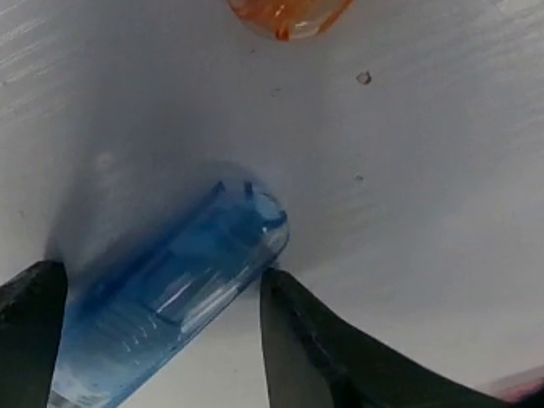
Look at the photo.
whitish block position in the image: Not in frame.
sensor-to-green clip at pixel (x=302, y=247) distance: Not found.
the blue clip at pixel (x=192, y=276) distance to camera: 13.3 cm.
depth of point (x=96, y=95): 11.9 cm.
